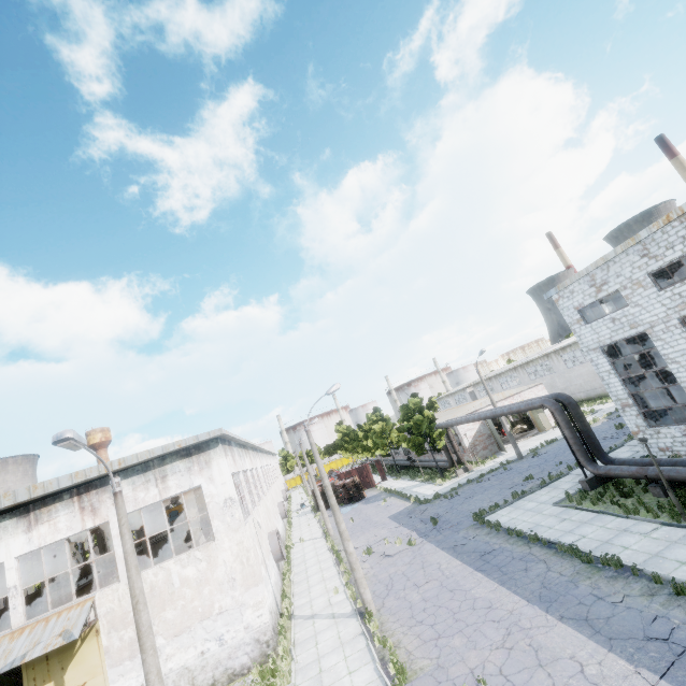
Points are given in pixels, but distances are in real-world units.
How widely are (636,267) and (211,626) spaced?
2641 cm

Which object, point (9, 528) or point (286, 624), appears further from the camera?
point (286, 624)

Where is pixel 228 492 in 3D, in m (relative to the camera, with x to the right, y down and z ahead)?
(-5.55, 7.32, 16.65)

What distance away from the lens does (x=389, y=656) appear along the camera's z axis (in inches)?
452

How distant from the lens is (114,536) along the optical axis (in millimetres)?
15449

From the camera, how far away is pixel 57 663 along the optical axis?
13.8 m

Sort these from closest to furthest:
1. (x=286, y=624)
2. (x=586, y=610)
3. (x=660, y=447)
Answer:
(x=586, y=610) < (x=286, y=624) < (x=660, y=447)

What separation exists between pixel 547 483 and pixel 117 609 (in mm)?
24316

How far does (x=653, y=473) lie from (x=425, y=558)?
11.7 metres

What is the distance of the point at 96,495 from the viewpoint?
15.9 meters

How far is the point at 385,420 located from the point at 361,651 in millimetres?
36698

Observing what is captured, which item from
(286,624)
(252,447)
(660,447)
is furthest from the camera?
(252,447)

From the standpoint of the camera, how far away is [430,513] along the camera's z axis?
85.9ft

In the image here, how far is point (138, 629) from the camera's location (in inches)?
376

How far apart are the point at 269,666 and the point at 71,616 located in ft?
27.1

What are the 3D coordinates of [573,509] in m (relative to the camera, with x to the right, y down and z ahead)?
(11.86, 8.60, 17.68)

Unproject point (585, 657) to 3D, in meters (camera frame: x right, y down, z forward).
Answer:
(6.43, 8.37, 9.11)

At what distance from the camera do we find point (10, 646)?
13236 millimetres

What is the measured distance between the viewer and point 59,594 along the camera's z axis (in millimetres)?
27826

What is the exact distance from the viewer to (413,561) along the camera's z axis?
19012 mm

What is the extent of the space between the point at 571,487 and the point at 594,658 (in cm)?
1351

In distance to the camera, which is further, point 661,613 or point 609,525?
point 609,525

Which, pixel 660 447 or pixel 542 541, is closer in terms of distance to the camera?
pixel 542 541
